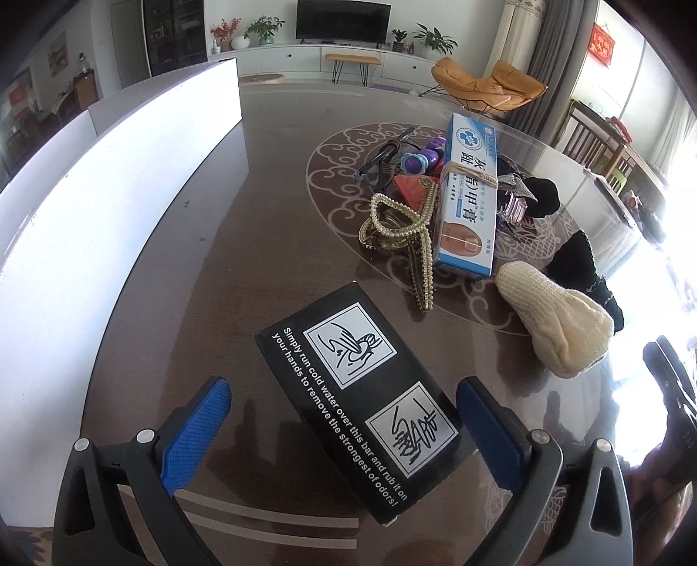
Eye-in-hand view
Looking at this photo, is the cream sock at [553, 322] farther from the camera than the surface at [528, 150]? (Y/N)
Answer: N.
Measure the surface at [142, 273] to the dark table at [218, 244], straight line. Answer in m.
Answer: Roughly 0.068 metres.
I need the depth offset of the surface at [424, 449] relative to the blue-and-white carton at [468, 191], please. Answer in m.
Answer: Roughly -0.074 metres.
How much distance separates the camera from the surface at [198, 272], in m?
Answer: Roughly 0.170 metres.
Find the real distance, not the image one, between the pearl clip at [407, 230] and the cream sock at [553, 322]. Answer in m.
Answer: Roughly 0.115 metres.
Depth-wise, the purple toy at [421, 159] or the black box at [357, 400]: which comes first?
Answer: The black box.
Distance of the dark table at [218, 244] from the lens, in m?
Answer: Roughly 0.184 metres.
